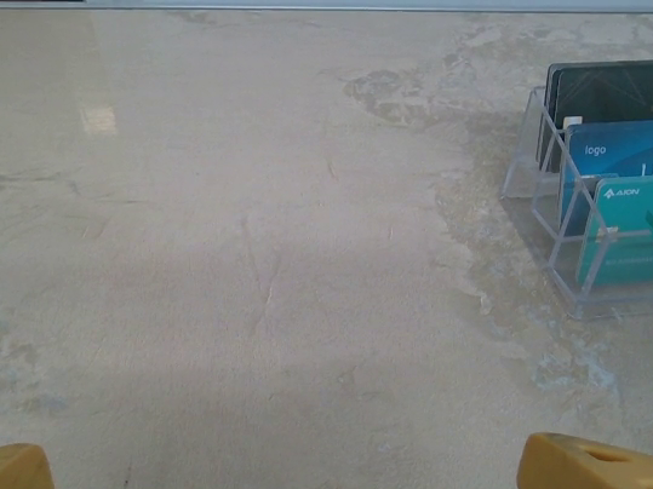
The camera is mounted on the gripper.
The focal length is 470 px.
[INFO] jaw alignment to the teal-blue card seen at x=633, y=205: Right: 18 cm and up: 1 cm
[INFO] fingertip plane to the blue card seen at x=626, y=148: 19 cm
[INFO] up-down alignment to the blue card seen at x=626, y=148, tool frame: Up: 3 cm
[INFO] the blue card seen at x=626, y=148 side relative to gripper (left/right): Right
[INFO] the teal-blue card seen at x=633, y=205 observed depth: 24 cm
